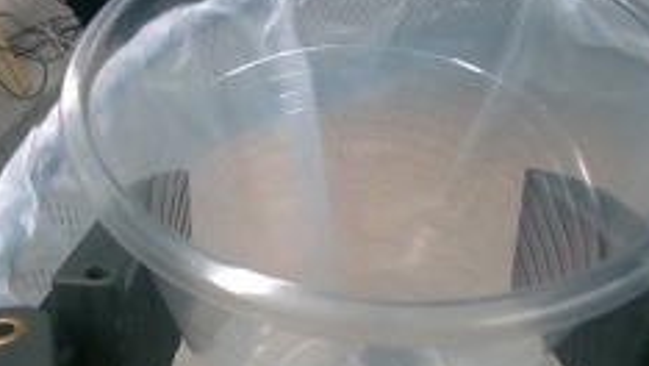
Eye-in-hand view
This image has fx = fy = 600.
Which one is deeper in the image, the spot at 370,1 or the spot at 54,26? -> the spot at 54,26
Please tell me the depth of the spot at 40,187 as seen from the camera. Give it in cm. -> approximately 15 cm
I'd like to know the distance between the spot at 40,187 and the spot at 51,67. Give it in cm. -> approximately 173 cm
